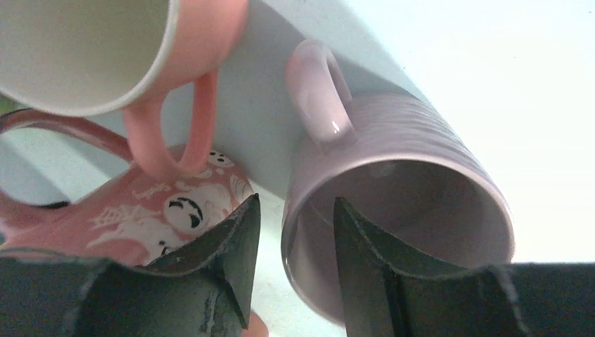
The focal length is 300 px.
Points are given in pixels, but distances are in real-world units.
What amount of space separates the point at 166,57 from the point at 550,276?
92mm

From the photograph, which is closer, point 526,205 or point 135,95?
point 135,95

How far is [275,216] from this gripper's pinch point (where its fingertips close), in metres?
0.077

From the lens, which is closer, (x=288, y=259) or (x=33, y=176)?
(x=288, y=259)

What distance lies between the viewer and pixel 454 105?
0.577 feet

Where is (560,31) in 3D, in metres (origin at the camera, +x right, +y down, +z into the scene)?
(0.135, -0.071, 0.155)

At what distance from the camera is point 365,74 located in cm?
17.6

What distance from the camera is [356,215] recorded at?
116 millimetres

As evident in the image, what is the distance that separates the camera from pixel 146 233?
0.120 m

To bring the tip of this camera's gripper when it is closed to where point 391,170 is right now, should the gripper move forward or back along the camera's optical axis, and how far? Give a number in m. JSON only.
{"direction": "forward", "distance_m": 0.044}

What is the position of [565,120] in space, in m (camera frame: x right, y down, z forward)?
(0.152, -0.028, 0.171)

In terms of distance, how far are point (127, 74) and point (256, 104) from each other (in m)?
0.086

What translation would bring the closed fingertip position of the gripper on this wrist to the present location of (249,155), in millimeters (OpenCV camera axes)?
(-33, -26, 55)

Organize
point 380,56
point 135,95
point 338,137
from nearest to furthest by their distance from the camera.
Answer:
1. point 135,95
2. point 338,137
3. point 380,56

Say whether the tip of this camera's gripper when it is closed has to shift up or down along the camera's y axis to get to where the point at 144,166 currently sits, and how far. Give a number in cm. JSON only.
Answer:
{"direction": "up", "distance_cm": 1.8}

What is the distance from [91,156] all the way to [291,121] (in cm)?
15.4

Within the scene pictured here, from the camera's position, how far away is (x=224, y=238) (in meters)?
0.093

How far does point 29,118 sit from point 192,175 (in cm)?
6.9

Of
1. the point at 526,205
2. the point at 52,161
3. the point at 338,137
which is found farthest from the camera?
the point at 52,161

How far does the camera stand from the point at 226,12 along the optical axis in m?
0.118

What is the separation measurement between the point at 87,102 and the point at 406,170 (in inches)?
6.61

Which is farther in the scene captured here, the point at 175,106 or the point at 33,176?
the point at 33,176

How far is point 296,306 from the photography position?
253mm

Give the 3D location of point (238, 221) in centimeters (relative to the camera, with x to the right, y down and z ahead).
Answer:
(-2.2, 1.9, 10.9)

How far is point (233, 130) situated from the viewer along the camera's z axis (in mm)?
200

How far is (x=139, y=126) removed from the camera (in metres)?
0.107

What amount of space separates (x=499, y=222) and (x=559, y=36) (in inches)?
4.45
